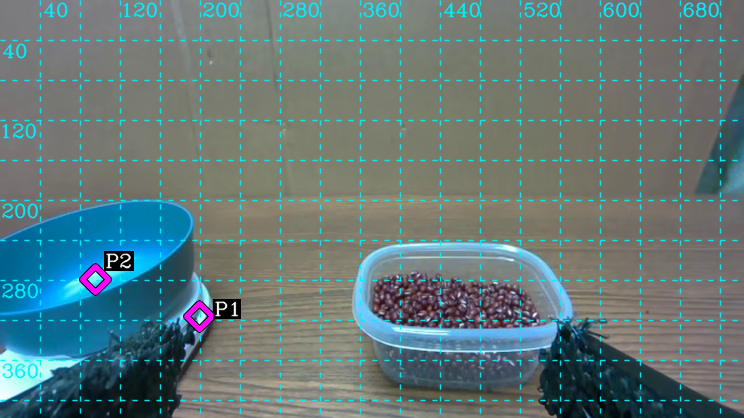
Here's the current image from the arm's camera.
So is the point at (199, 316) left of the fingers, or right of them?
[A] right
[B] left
B
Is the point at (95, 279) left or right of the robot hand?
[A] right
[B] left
B
